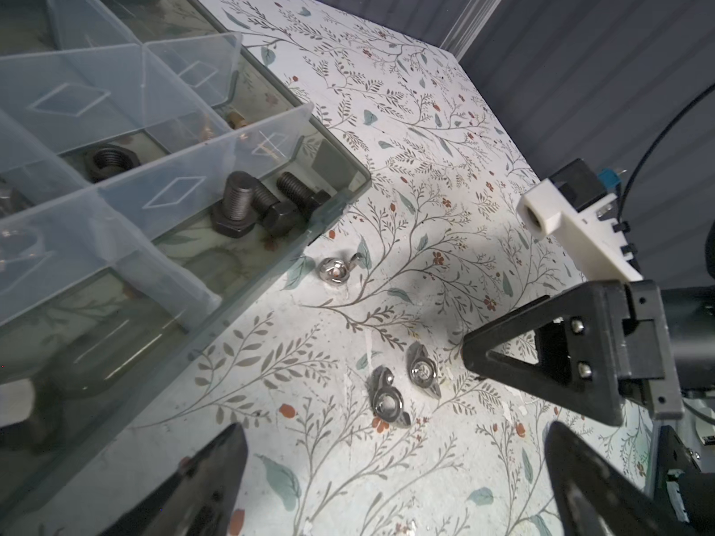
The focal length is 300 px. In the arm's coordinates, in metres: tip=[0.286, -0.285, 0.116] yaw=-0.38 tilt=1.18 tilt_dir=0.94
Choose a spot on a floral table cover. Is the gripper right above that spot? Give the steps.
Floral table cover: pixel (339, 473)
Where the gripper would land: (298, 466)
Offset right in the picture ≈ 0.025 m
Offset up in the picture ≈ -0.002 m
Picture right, in the arm's axes = (cos(yaw), sin(yaw)) = (cos(-0.38), sin(-0.38)) = (0.929, -0.371)
Picture up, in the arm's axes = (-sin(yaw), cos(yaw)) = (0.371, 0.929)
Move = offset right × picture right + offset up × picture up = 0.025 × (0.929, -0.371) + (-0.002) × (0.371, 0.929) = (0.022, -0.011) m
Goal = tip + move = (0.286, -0.285) + (0.022, -0.011) = (0.308, -0.296) m
Length of the move = √(0.022² + (-0.011)²) = 0.025 m
Lined up (within 0.02 m)? 0.025 ≥ 0.02, so no
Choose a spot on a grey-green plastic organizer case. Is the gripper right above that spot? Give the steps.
Grey-green plastic organizer case: pixel (107, 283)
Where the gripper would land: (298, 466)
Offset right in the picture ≈ -0.113 m
Offset up in the picture ≈ 0.068 m
Picture right, in the arm's axes = (cos(yaw), sin(yaw)) = (cos(-0.38), sin(-0.38)) = (0.929, -0.371)
Picture up, in the arm's axes = (-sin(yaw), cos(yaw)) = (0.371, 0.929)
Move = offset right × picture right + offset up × picture up = -0.113 × (0.929, -0.371) + 0.068 × (0.371, 0.929) = (-0.080, 0.105) m
Goal = tip + move = (0.286, -0.285) + (-0.080, 0.105) = (0.206, -0.180) m
Length of the move = √((-0.080)² + 0.105²) = 0.132 m
Lined up (within 0.02 m)? 0.132 ≥ 0.02, so no
